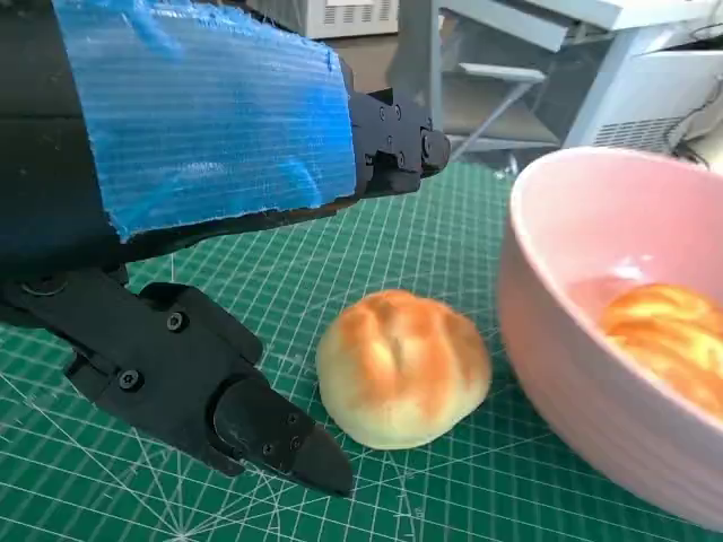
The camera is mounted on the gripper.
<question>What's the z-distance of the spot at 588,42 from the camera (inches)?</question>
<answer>~48.6 inches</answer>
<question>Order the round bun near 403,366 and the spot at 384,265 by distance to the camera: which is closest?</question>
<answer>the round bun near 403,366</answer>
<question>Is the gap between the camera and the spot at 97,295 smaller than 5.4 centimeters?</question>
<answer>no</answer>
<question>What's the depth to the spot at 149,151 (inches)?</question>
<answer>~2.2 inches</answer>
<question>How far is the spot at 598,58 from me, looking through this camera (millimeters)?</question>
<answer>~1259 millimeters</answer>
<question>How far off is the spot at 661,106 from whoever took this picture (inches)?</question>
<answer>~60.0 inches</answer>
